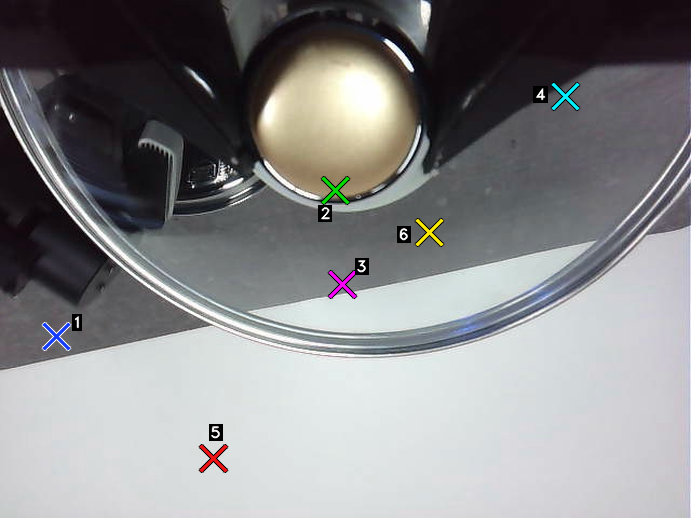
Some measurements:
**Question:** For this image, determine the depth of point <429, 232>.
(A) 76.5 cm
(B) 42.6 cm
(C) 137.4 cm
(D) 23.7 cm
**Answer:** A

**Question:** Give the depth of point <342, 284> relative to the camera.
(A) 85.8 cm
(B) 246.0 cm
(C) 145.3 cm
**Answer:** A

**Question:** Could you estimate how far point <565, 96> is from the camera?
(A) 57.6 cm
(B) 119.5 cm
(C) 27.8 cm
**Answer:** A

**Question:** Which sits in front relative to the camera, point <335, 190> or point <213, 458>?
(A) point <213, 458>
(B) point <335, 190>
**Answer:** B

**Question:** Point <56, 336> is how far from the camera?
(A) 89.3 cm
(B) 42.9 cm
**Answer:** A

